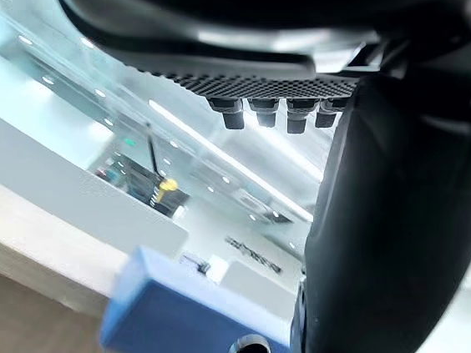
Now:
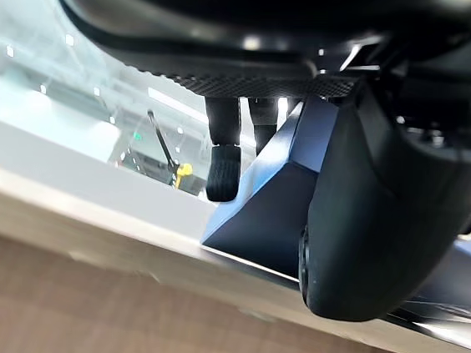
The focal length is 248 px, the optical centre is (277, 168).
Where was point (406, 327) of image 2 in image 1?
out of view
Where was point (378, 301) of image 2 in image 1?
on the gripper
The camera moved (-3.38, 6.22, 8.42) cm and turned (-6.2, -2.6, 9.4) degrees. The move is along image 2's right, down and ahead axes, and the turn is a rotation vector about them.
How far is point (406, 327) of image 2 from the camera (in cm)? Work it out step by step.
In image 1: out of view, so can't triangulate
Depth by eye ≈ 17.3 cm
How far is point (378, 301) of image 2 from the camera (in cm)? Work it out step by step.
In image 1: it moves with the camera, so can't triangulate
Depth by eye ≈ 6.9 cm
